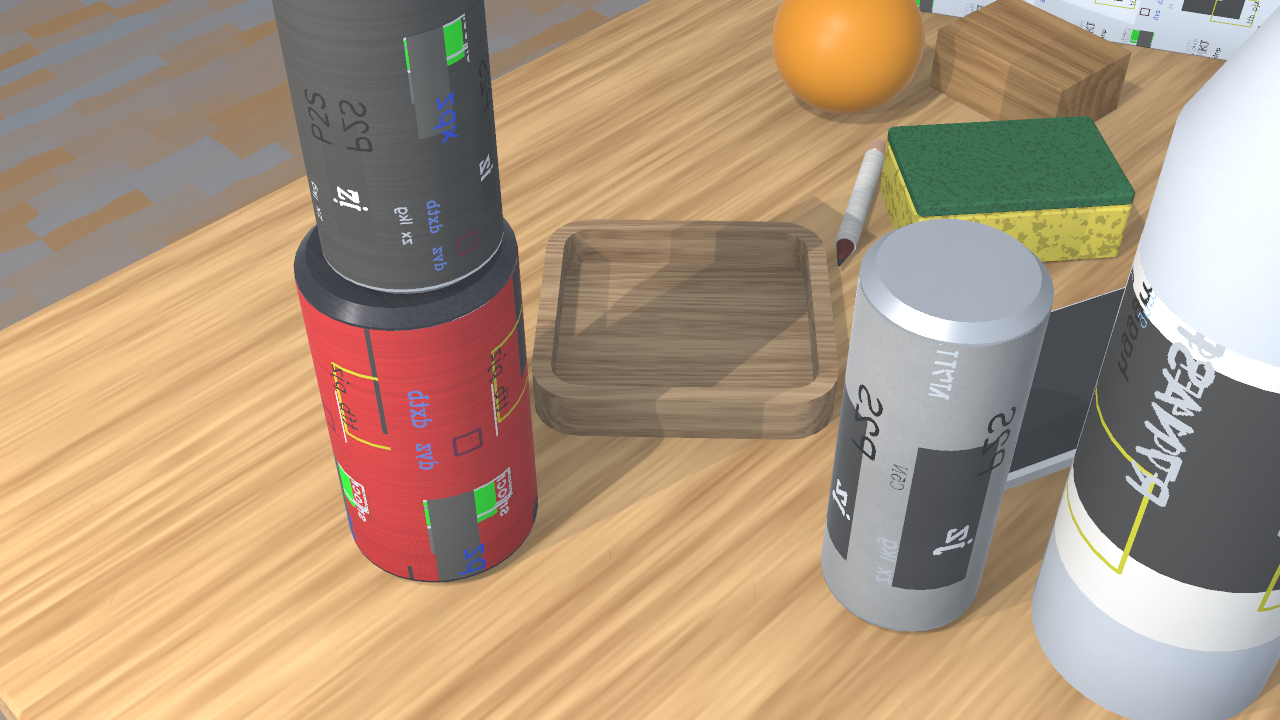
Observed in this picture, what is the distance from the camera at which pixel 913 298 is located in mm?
375

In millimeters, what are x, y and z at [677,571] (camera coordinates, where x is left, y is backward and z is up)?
(-13, -477, -72)

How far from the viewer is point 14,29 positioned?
2.241 m

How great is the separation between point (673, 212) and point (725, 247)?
46 mm

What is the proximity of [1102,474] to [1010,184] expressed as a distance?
0.215 meters

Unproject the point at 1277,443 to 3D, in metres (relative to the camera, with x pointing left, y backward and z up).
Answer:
(-0.158, -0.346, -0.021)

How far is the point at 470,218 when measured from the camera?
0.384 meters

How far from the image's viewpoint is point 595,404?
0.512 meters

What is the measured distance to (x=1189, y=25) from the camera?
712 millimetres

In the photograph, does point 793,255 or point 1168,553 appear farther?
point 793,255

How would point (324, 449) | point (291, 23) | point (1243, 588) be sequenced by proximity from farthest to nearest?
point (324, 449), point (1243, 588), point (291, 23)

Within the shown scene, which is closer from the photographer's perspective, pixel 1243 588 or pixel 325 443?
pixel 1243 588

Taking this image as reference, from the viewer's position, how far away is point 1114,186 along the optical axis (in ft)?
1.900

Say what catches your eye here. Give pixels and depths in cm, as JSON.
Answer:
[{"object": "can", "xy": [426, 413], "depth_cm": 41.5}]

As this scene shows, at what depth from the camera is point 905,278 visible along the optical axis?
15.01 inches

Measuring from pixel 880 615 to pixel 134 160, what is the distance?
1754 mm

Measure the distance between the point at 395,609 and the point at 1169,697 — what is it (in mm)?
246

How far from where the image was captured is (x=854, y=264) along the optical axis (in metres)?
0.598
